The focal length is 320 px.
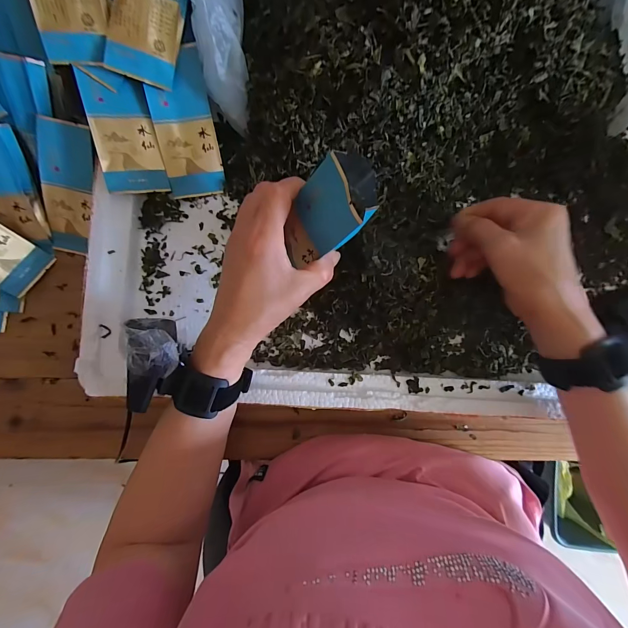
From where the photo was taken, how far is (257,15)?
0.949 ft

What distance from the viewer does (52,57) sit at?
0.279 metres

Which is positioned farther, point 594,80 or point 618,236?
point 618,236

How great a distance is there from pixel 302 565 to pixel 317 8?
0.384 metres

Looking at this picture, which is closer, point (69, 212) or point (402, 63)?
point (402, 63)

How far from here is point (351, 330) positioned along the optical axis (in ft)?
1.061

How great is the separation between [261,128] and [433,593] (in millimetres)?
363

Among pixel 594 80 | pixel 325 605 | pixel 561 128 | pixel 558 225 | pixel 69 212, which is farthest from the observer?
pixel 69 212

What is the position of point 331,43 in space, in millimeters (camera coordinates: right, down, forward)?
(13, -203, 238)

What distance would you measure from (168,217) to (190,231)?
27 millimetres

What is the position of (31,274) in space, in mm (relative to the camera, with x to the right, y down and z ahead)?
(-302, -42, 338)

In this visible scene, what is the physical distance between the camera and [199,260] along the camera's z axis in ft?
1.081

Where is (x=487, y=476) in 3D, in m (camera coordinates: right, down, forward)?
(0.165, 0.154, 0.301)

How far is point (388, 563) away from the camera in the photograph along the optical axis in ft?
0.584

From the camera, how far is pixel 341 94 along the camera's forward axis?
0.259 m

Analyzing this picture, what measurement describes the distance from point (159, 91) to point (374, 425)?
392mm

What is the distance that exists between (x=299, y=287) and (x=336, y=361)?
0.339 ft

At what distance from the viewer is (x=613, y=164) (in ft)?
1.046

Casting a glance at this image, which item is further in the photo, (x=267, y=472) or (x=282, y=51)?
(x=267, y=472)

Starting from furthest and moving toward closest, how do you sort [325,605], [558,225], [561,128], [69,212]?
1. [69,212]
2. [561,128]
3. [558,225]
4. [325,605]

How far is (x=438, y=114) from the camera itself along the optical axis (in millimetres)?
275

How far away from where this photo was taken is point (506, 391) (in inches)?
11.69

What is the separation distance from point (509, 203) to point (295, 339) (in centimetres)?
22.2
